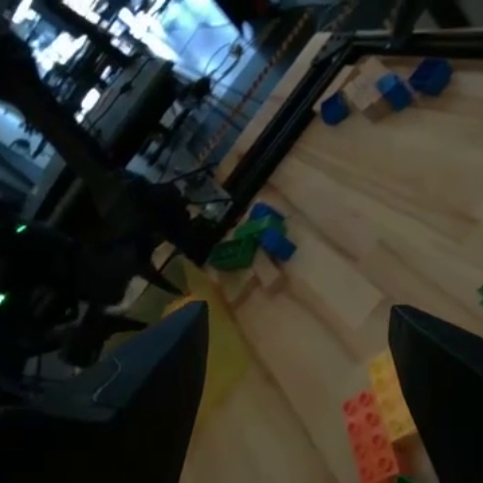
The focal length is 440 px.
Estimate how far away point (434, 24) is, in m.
0.537
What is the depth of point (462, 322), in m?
0.326
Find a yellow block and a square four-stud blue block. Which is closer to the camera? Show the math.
Yellow block: pixel (397, 417), depth ≈ 30.5 cm
Square four-stud blue block: pixel (391, 87), depth ≈ 48.6 cm
Comparison: 30.5 < 48.6
Answer: yellow block
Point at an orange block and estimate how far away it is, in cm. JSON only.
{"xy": [370, 460], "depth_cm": 30.3}
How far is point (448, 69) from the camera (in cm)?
45.7
